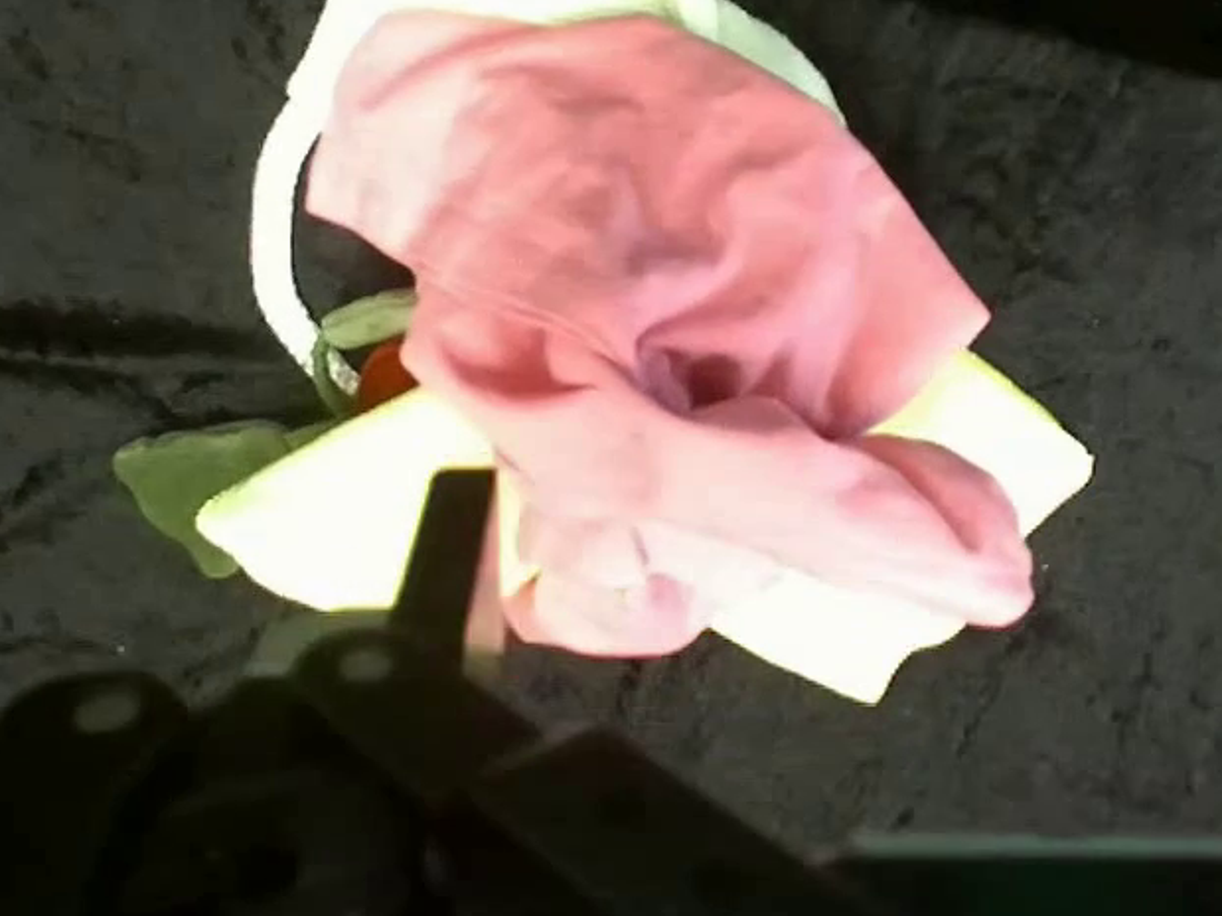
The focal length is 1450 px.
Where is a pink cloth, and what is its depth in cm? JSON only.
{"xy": [697, 299], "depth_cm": 40.6}
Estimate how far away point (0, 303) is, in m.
0.533
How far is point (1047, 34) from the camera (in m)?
0.504
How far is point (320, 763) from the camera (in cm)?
11.0
